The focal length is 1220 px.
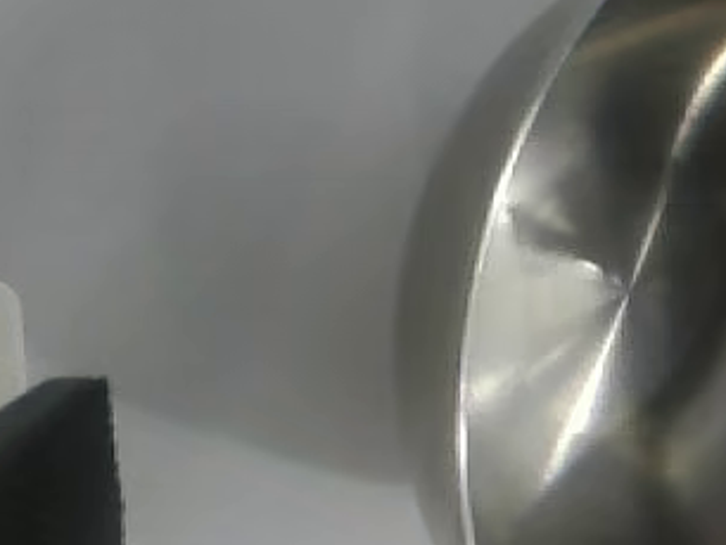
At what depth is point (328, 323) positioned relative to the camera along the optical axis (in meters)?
0.339

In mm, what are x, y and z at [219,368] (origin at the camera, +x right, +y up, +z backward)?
(-36, -25, -330)

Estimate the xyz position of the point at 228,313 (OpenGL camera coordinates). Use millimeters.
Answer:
(-34, -11, -329)

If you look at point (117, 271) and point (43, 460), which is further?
point (117, 271)

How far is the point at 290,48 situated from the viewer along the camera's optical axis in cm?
32.5

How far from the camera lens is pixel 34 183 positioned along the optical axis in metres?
0.308

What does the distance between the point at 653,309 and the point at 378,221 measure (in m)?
0.081

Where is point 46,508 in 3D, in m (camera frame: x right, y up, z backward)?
(-0.027, -0.020, -0.113)

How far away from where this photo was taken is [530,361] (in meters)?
0.333

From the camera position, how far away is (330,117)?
0.331m

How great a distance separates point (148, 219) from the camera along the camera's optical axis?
31.8cm

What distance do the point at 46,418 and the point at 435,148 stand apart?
23.6cm

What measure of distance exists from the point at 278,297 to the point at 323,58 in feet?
0.211

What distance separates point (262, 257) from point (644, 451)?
0.384 feet

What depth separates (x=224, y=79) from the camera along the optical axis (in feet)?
1.051

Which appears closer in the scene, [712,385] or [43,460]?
[43,460]

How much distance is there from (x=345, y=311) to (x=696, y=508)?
0.108 m

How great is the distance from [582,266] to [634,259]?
1.6 cm

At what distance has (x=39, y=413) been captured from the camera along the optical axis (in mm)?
115

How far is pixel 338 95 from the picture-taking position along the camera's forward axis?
33.1cm
